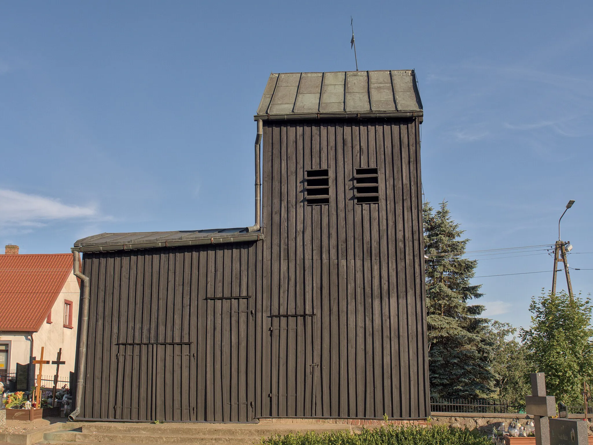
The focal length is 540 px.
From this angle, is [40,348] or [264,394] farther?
[40,348]

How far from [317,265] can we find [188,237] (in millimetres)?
3410

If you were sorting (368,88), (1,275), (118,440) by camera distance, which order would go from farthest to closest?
(1,275) > (368,88) > (118,440)

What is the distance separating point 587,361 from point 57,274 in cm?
2361

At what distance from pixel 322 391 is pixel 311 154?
5894 millimetres

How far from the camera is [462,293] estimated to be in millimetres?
23734

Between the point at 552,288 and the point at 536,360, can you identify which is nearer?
the point at 536,360

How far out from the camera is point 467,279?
23.6 metres

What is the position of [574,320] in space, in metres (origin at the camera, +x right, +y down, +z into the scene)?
(8.58, 3.02, 16.52)

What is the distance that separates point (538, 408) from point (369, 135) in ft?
24.4

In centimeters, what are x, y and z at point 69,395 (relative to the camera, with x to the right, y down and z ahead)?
(-750, 571, 1767)

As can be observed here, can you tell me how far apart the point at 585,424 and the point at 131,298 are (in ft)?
33.8

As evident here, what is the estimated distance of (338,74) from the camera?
16500 mm

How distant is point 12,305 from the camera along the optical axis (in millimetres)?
24516

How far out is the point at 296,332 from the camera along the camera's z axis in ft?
42.3

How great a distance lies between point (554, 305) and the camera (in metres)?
17.1

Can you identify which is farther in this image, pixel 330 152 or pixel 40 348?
pixel 40 348

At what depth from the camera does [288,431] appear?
11719 millimetres

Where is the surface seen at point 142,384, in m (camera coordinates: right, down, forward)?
(-3.79, 3.98, 13.14)

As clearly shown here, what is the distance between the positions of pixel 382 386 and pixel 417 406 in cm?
92

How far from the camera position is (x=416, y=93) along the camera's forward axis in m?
14.7

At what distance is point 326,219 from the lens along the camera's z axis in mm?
13477

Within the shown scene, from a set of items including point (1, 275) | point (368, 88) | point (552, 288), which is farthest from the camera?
point (1, 275)
